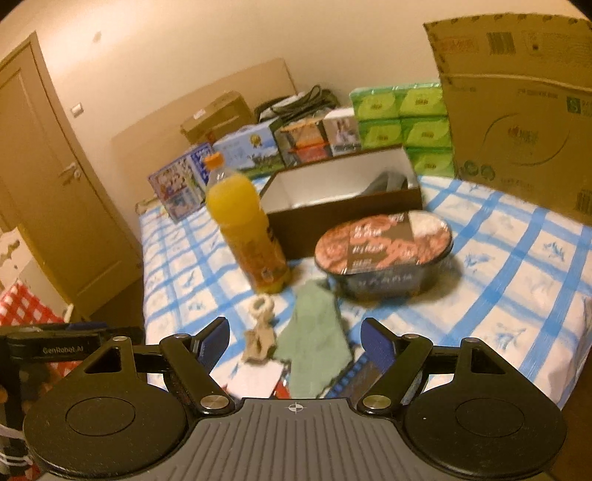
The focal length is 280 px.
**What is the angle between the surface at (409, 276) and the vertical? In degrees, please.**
9

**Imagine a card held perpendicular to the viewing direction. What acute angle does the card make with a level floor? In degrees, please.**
58

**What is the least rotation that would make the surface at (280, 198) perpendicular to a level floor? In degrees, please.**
2

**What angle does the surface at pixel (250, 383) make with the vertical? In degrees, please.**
88

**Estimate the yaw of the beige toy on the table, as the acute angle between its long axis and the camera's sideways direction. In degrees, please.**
85

